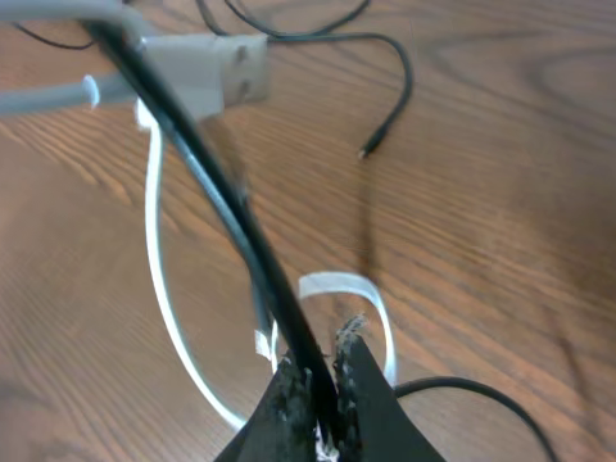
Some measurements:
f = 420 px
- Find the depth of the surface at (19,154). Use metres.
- 0.522 metres.
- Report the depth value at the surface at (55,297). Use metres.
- 0.409 metres.
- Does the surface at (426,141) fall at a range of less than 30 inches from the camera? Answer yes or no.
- Yes.
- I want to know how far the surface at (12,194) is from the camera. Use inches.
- 19.6 inches.
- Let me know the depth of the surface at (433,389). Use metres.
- 0.262 metres.
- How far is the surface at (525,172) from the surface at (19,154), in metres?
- 0.563 metres.
